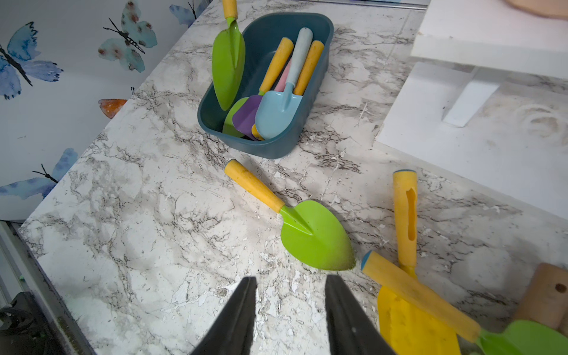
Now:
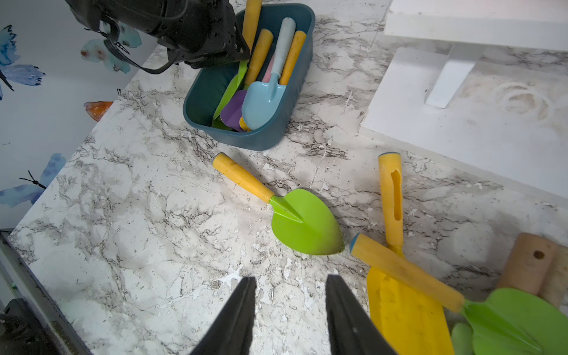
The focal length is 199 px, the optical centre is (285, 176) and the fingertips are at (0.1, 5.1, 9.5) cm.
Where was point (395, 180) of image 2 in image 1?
[410, 199]
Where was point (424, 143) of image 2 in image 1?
[441, 162]
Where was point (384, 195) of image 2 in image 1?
[398, 214]
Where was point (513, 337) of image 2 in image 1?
out of view
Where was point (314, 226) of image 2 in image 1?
[324, 240]
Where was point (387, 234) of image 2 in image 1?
[400, 253]
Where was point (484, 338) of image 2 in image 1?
out of view
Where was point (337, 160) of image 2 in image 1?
[349, 173]
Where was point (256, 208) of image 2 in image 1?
[265, 217]
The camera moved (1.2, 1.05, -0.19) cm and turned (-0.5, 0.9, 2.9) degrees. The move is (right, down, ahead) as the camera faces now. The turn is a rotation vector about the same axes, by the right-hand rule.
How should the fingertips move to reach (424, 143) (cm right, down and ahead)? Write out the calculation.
Same point in image 1: (441, 162)
Lens distortion: small
With the camera's turn undone = (441, 162) rotated by (0.5, -0.9, -2.9) degrees = (435, 153)
Parallax in x = 435 - 424 = 11 px
Pixels from centre = 435 - 285 = 150 px
Depth = (focal length * move right - pixels from centre * move ahead) / parallax = (199 * 1.2 - 150 * (-0.19)) / 11 = (238.8 - (-28.5)) / 11 = 267.3 / 11 = 24.3 cm
Right of the camera: about 17.0 cm
Down from the camera: about -3.7 cm
Offset = (right, down, depth) - fingertips = (17.0, -3.7, 24.3) - (0.1, 5.1, 9.5) = (16.9, -8.8, 14.8) cm
Would closing now pinch that exact spot? no
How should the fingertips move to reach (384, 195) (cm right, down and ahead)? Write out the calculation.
Same point in image 1: (398, 214)
Lens distortion: small
With the camera's turn undone = (398, 214) rotated by (0.5, -0.9, -2.9) degrees = (395, 206)
Parallax in x = 395 - 384 = 11 px
Pixels from centre = 395 - 285 = 110 px
Depth = (focal length * move right - pixels from centre * move ahead) / parallax = (199 * 1.2 - 110 * (-0.19)) / 11 = (238.8 - (-20.9)) / 11 = 259.7 / 11 = 23.6 cm
Right of the camera = (x - centre x) * depth / focal length = (384 - 285) * 23.6 / 199 = 11.7 cm
Down from the camera = (y - centre y) * depth / focal length = (195 - 176) * 23.6 / 199 = 2.3 cm
Offset = (right, down, depth) - fingertips = (11.7, 2.3, 23.6) - (0.1, 5.1, 9.5) = (11.6, -2.8, 14.1) cm
Would closing now pinch that exact spot? no
